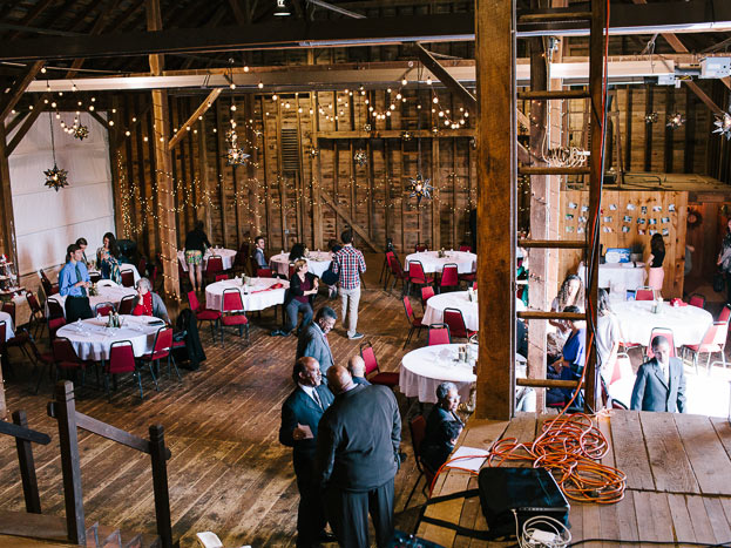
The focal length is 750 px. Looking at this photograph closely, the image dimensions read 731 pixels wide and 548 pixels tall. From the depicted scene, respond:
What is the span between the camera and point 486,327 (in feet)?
12.6

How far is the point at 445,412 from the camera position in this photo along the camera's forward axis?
547 centimetres

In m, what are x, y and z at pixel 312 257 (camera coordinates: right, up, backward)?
(-0.98, 0.30, -13.89)

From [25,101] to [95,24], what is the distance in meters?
2.37

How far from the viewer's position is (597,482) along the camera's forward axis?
3189mm

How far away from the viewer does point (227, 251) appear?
49.2ft

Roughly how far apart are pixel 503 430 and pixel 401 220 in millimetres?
14032

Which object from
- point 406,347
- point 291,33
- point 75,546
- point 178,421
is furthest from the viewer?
point 406,347

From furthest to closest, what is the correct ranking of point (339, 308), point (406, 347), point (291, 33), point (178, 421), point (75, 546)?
point (339, 308) → point (406, 347) → point (178, 421) → point (291, 33) → point (75, 546)

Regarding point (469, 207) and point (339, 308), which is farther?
point (469, 207)

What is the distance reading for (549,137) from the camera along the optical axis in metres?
7.22

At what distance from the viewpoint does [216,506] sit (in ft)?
20.8

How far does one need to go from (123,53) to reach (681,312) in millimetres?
7192

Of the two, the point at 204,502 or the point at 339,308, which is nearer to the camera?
the point at 204,502

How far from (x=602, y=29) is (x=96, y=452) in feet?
20.3

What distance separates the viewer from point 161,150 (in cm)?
1221

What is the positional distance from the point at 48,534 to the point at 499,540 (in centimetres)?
323

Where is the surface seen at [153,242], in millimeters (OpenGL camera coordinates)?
(-5188, 774, -18351)

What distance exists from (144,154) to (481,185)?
15.5 metres

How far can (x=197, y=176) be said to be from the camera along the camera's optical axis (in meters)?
18.6

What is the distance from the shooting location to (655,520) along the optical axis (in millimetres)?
2918

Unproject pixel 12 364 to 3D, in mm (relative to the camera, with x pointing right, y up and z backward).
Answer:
(-4974, -1272, -10598)
